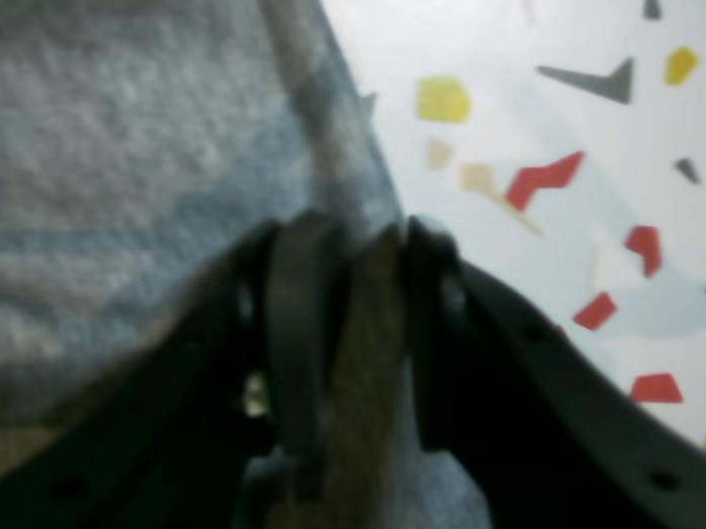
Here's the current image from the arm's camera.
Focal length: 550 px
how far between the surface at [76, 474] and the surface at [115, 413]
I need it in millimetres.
10 mm
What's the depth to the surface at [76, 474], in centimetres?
6.0 cm
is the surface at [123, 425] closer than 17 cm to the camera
yes
